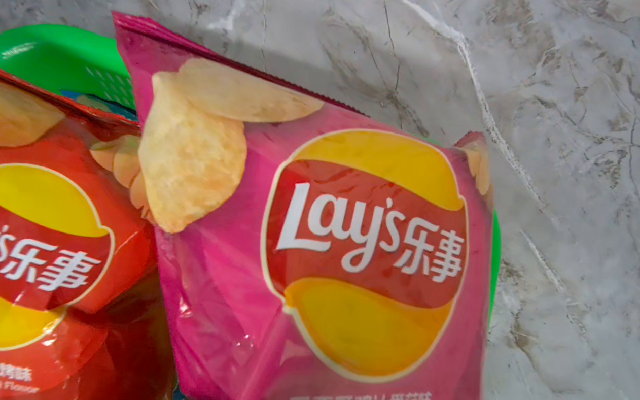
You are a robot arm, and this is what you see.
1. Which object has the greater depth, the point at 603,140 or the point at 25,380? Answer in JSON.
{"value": "point at 603,140"}
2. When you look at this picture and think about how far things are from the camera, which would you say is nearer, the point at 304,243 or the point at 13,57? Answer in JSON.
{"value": "point at 304,243"}
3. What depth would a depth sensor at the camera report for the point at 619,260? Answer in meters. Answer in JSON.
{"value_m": 0.313}
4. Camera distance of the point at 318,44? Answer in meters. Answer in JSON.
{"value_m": 0.367}
